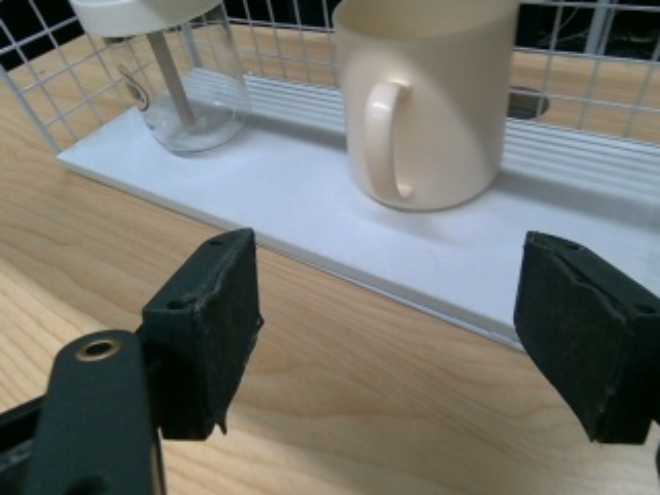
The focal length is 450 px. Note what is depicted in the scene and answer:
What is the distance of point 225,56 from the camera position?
0.276 metres

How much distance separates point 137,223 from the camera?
0.970 ft

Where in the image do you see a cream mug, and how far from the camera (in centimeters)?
(425,102), 19.0 centimeters

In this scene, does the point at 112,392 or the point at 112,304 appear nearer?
the point at 112,392

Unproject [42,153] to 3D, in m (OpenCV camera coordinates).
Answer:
(-0.239, -0.078, 0.383)

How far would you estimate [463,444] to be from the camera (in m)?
0.168

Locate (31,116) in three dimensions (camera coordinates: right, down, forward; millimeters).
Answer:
(-211, -93, 326)

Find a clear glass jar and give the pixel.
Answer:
(178,87)

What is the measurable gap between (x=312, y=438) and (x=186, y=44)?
0.217m

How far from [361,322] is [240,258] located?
13.2cm

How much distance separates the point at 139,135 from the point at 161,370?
0.313 metres

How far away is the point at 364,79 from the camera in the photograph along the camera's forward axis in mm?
197

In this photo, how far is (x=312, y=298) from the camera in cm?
22.9

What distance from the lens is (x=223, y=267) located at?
84 millimetres

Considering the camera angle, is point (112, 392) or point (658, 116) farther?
point (658, 116)

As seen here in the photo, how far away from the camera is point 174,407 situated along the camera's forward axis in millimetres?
75

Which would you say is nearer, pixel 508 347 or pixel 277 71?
pixel 508 347

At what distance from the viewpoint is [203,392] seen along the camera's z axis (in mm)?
73

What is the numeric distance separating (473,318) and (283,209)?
0.122m
